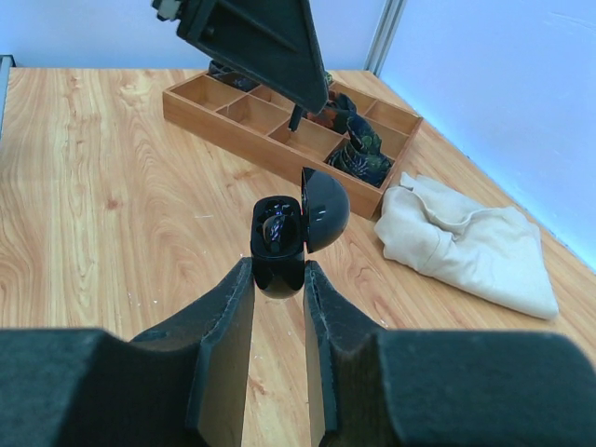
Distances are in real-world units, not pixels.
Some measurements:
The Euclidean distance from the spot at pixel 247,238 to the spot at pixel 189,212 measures 3.0 inches.
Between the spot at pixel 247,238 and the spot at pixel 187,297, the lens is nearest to the spot at pixel 187,297.
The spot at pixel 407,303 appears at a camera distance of 15.9 inches.
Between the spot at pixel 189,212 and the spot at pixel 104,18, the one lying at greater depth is the spot at pixel 104,18.
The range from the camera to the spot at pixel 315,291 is 4.2 inches.
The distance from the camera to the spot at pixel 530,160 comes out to 23.4 inches.
